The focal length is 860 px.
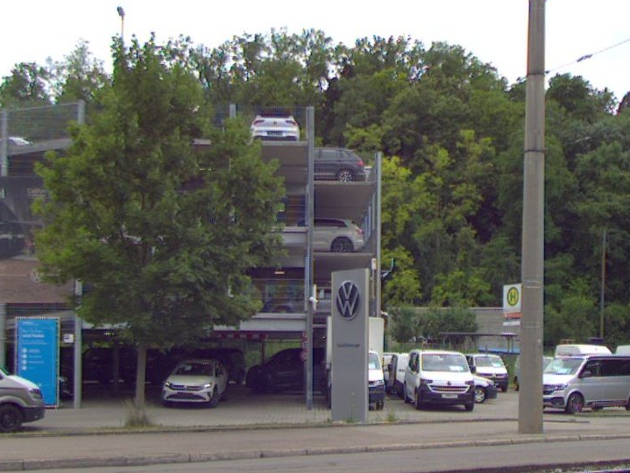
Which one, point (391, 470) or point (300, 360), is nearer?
point (391, 470)

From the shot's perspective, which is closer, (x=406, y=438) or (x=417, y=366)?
(x=406, y=438)

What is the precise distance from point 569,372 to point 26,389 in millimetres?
17220

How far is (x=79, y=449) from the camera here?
44.4 feet

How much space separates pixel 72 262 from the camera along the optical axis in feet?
58.3

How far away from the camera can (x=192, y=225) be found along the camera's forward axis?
17428 millimetres

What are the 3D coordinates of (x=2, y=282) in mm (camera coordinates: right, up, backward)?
(-10207, -1461, -28231)

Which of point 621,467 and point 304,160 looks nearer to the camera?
point 621,467

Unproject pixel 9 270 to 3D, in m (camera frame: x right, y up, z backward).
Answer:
(-10.02, -1.11, -28.35)

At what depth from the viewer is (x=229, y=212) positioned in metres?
20.5

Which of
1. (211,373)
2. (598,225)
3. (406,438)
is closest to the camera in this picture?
(406,438)

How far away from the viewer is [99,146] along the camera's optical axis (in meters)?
17.9

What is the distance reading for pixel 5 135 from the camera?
94.6 ft

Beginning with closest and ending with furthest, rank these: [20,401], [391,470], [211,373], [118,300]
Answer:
[391,470]
[118,300]
[20,401]
[211,373]

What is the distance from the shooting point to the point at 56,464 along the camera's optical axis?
11.5m

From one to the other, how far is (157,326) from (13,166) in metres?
16.1

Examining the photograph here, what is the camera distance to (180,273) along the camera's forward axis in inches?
676

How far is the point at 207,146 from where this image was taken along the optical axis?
19.4m

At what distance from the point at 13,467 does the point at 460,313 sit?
2086 inches

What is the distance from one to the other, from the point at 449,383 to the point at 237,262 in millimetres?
11763

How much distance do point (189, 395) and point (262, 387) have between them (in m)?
5.37

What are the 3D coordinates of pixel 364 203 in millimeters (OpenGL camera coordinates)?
(2267, 1419, -39766)

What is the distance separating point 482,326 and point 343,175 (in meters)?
34.5
